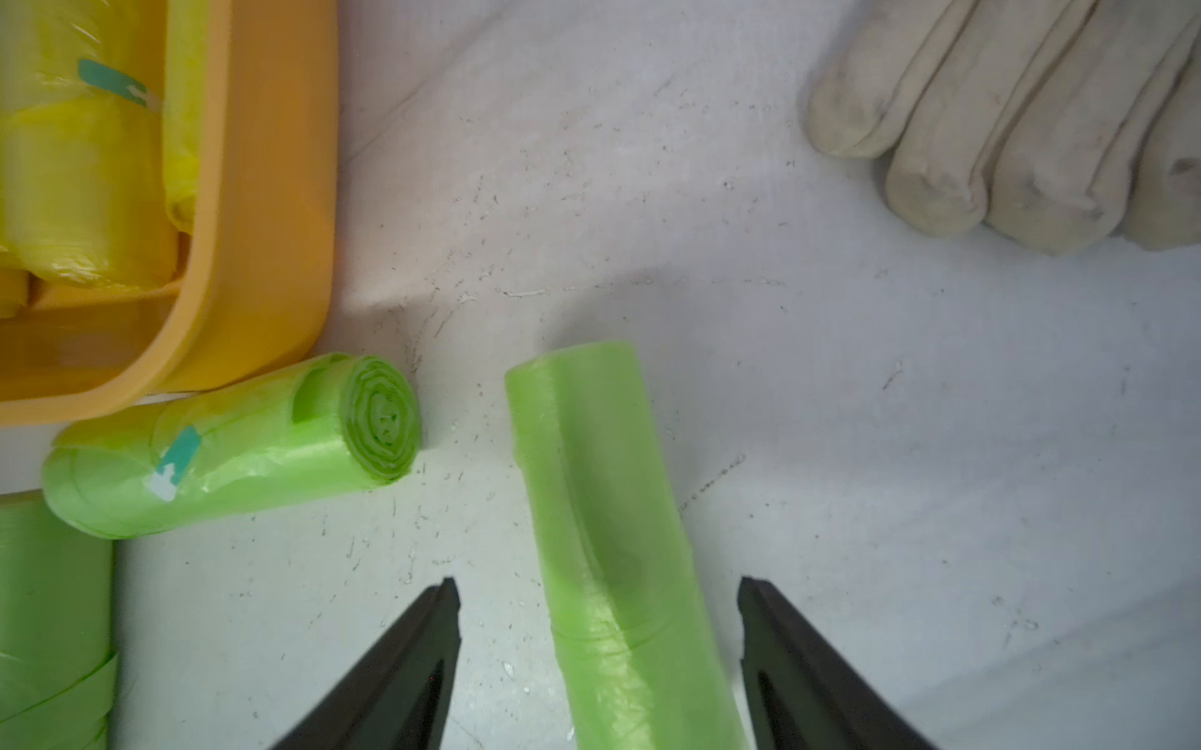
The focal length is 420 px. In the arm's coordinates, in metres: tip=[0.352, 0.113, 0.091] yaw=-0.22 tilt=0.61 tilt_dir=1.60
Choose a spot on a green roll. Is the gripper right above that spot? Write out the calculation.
Green roll: at (603, 494)
Spot straight below the gripper: (615, 559)
Gap right in the picture ~ -0.004 m
Gap up in the picture ~ 0.019 m
Picture right, in the arm's axes = (cos(yaw), sin(yaw)) = (cos(-0.22), sin(-0.22)) = (0.976, -0.218)
Picture up, in the arm's axes = (-sin(yaw), cos(yaw)) = (0.218, 0.976)
Move = gap right * picture right + gap up * picture up = -0.004 * (0.976, -0.218) + 0.019 * (0.218, 0.976) = (0.000, 0.019) m
New position = tip + move = (0.352, 0.113) + (0.000, 0.019) = (0.352, 0.132) m
Length of the move = sqrt(0.000**2 + 0.019**2) = 0.019 m
Lined up (within 0.02 m)? 0.019 < 0.02, so yes
